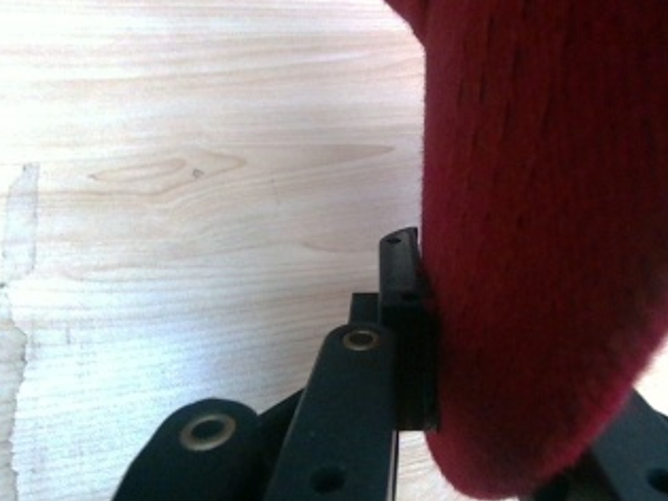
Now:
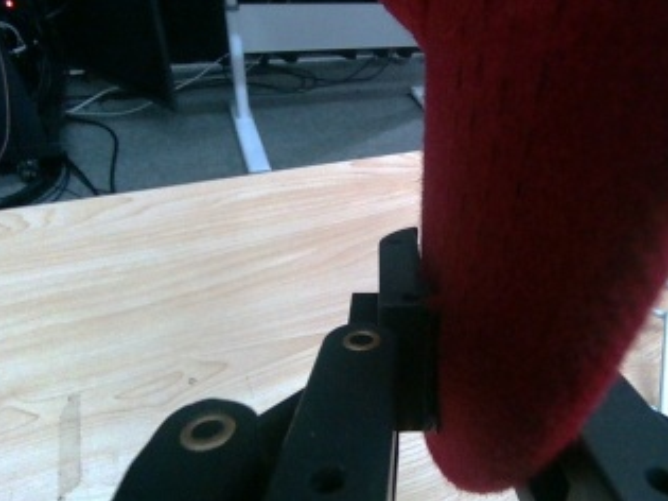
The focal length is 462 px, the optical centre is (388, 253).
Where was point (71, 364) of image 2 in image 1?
[29, 128]
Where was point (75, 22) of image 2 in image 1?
out of view
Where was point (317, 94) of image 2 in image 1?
out of view
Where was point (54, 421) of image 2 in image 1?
[0, 191]
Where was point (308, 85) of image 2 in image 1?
out of view
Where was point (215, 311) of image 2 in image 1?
[232, 99]
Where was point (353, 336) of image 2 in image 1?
on the gripper
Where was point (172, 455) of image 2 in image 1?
on the gripper
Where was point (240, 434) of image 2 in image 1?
on the gripper
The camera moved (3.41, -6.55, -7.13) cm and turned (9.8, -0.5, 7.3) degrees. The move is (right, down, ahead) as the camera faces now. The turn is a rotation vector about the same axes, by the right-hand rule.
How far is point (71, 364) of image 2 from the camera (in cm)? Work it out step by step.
Match in image 1: (29, 128)
Lens distortion: small
Corrected for the turn = (29, 128) rotated by (-9.8, 0.5, -7.3) degrees = (36, 255)
Disparity in y = 255 − 364 = -109 px
Pixels from centre = 255 − 253 = 2 px
Depth = (focal length × move down − pixels from centre × move ahead) / disparity = (462 × (-6.55) − 2 × (-7.13)) / (-109) = (-3026.1 − (-14.26)) / (-109) = -3011.84 / (-109) = 27.6 cm
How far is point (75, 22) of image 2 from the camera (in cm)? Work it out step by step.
Match in image 1: out of view, so can't triangulate
Depth by eye ≈ 141.7 cm
